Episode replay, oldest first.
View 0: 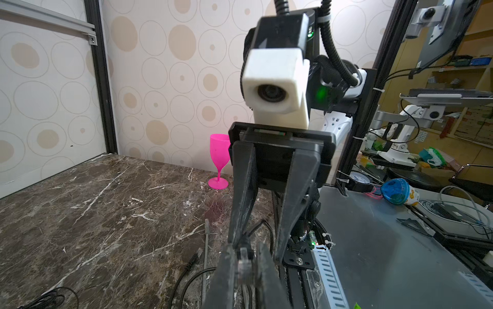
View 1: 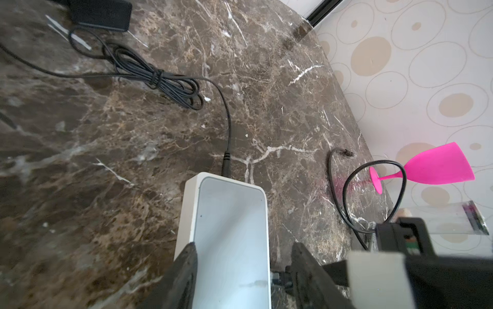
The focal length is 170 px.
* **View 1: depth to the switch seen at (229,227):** 125 millimeters
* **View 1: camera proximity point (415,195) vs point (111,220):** point (111,220)
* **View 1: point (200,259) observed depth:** 106 millimeters
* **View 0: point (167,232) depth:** 416 millimeters
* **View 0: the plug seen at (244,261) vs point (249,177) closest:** the plug seen at (244,261)
